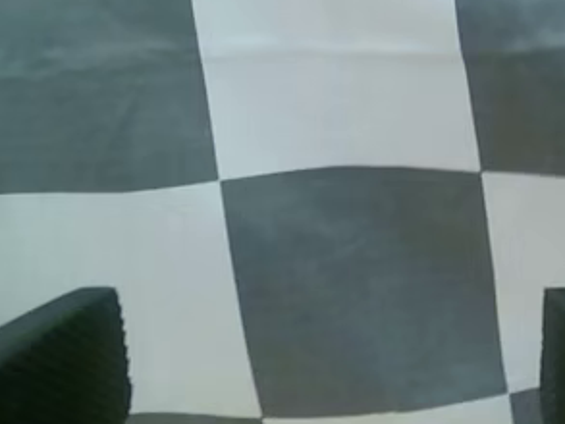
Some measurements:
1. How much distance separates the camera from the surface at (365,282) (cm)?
46 centimetres
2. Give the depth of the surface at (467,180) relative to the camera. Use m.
0.41 metres
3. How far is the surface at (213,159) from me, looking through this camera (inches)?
18 inches
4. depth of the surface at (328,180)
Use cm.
44 centimetres
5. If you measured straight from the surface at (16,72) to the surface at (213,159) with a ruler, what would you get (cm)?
12 centimetres
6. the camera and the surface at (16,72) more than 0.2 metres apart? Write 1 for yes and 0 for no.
1
